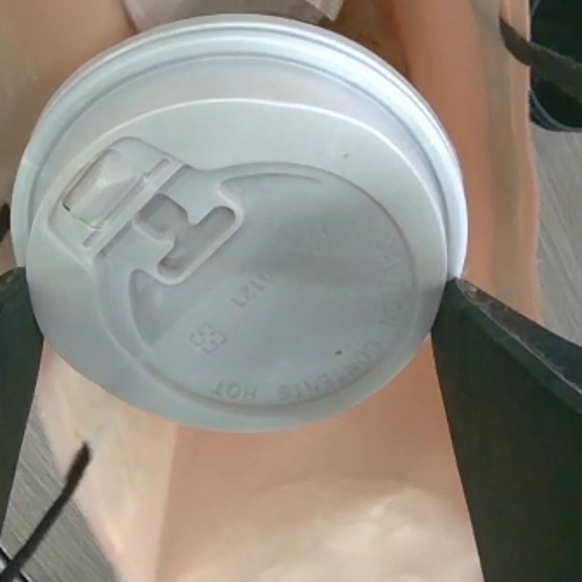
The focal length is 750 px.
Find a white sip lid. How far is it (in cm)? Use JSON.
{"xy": [241, 222], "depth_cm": 13.2}
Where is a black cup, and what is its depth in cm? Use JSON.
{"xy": [579, 6], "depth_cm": 43.6}
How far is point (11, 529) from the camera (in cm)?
41.2
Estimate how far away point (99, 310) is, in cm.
13.9
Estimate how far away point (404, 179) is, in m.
0.13
